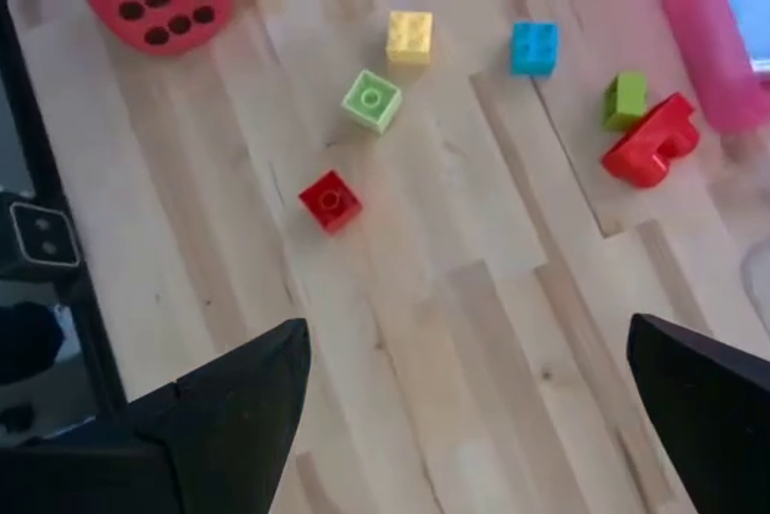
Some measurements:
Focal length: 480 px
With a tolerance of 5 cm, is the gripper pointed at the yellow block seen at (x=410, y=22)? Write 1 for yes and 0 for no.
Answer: 0
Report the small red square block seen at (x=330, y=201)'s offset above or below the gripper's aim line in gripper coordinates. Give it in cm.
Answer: Down by 2.4 cm.
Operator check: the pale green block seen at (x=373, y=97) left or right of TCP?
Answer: Left.
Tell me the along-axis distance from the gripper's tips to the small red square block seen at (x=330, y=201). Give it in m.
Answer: 0.235 m.
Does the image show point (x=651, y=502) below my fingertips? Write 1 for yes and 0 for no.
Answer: 1.
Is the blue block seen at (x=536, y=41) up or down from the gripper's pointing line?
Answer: Up.
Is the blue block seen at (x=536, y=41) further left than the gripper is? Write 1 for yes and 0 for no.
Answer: 0
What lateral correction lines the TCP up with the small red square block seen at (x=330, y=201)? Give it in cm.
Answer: Left by 8.5 cm.
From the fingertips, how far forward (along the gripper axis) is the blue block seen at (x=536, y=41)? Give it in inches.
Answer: 11.4 in.
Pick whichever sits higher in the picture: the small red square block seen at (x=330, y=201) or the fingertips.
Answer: The small red square block seen at (x=330, y=201).
